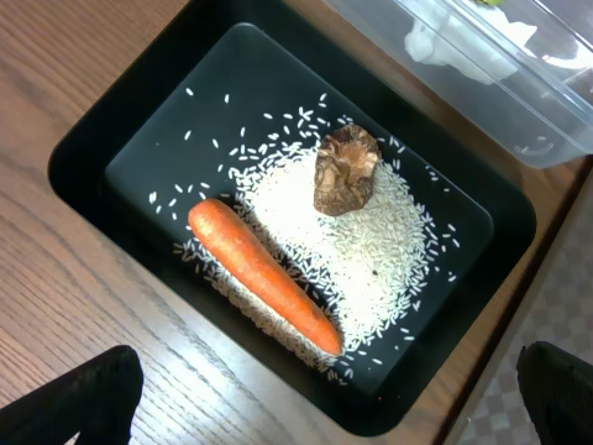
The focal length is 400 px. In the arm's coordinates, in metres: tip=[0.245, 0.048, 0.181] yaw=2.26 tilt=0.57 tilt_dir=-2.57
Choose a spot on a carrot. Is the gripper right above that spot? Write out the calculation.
Carrot: at (222, 233)
Spot straight below the gripper: (308, 301)
Offset right in the picture ≈ -0.055 m
Offset up in the picture ≈ 0.043 m
Picture right, in the arm's axes = (cos(yaw), sin(yaw)) = (cos(2.26), sin(2.26)) = (-0.636, 0.772)
Picture up, in the arm's axes = (-sin(yaw), cos(yaw)) = (-0.772, -0.636)
Move = offset right × picture right + offset up × picture up = -0.055 × (-0.636, 0.772) + 0.043 × (-0.772, -0.636) = (0.002, -0.070) m
Goal = tip + move = (0.245, 0.048) + (0.002, -0.070) = (0.247, -0.022) m
Distance to move = √(0.002² + (-0.070)²) = 0.070 m
Lined up (within 0.02 m)? 0.070 ≥ 0.02, so no
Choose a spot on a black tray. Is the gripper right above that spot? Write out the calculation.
Black tray: at (277, 66)
Spot straight below the gripper: (308, 301)
Offset right in the picture ≈ -0.026 m
Offset up in the picture ≈ 0.171 m
Picture right, in the arm's axes = (cos(yaw), sin(yaw)) = (cos(2.26), sin(2.26)) = (-0.636, 0.772)
Picture up, in the arm's axes = (-sin(yaw), cos(yaw)) = (-0.772, -0.636)
Move = offset right × picture right + offset up × picture up = -0.026 × (-0.636, 0.772) + 0.171 × (-0.772, -0.636) = (-0.115, -0.129) m
Goal = tip + move = (0.245, 0.048) + (-0.115, -0.129) = (0.130, -0.081) m
Distance to move = √((-0.115)² + (-0.129)²) = 0.173 m
Lined up (within 0.02 m)? 0.173 ≥ 0.02, so no
